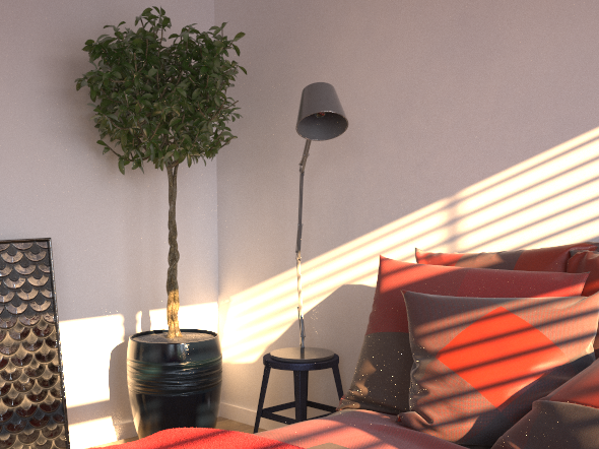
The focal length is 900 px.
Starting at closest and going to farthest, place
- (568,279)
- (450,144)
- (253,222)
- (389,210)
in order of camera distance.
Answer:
1. (568,279)
2. (450,144)
3. (389,210)
4. (253,222)

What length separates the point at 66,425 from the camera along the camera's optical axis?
151 inches

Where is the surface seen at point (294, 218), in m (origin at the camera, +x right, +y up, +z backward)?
(-0.02, 0.03, -4.32)

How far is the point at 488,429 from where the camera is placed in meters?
2.49

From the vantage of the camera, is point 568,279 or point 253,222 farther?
point 253,222

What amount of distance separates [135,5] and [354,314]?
5.95 ft

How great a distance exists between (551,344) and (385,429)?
55 cm

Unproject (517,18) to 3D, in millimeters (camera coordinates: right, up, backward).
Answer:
(815, 769, -3419)

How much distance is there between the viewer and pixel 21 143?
155 inches

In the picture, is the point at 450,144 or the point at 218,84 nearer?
the point at 450,144

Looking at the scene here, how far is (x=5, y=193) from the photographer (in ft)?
12.8

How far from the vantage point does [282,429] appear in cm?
258

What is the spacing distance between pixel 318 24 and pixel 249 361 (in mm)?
1709

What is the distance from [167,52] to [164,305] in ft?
4.09

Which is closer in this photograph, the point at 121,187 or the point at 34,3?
the point at 34,3

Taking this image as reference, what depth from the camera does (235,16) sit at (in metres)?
4.57

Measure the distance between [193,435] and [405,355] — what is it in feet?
2.92

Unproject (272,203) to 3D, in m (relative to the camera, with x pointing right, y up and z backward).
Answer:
(-0.13, 0.10, -4.43)

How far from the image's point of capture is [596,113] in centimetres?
321

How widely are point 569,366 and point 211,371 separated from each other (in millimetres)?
1847

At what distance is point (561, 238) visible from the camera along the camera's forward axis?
332 centimetres

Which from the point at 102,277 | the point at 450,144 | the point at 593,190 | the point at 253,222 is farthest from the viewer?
the point at 253,222

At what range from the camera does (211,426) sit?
13.3ft
